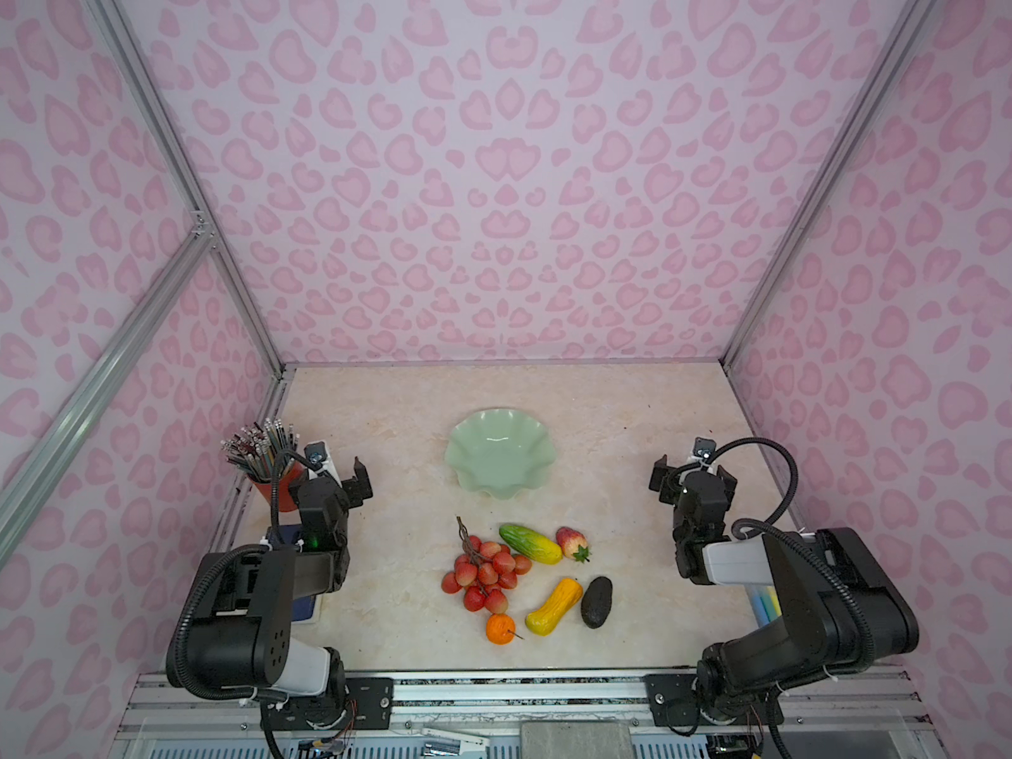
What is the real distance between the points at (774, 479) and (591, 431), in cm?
41.7
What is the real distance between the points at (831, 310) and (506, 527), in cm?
76.2
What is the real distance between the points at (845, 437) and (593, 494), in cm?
48.2
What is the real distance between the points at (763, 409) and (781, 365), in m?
0.127
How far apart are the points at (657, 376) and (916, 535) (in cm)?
58.9
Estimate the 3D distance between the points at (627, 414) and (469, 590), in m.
0.563
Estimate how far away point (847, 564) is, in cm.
51.2
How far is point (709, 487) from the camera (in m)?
0.727
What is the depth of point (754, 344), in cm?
117.9
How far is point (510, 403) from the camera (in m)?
1.161
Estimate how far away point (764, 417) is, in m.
1.145
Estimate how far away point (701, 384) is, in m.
1.206
